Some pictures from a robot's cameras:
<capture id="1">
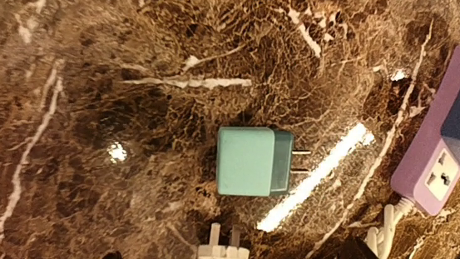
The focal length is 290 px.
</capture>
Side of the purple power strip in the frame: right.
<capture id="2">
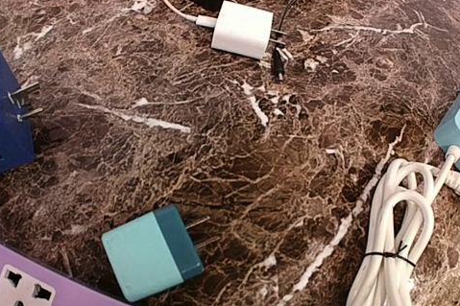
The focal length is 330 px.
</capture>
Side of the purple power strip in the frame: left.
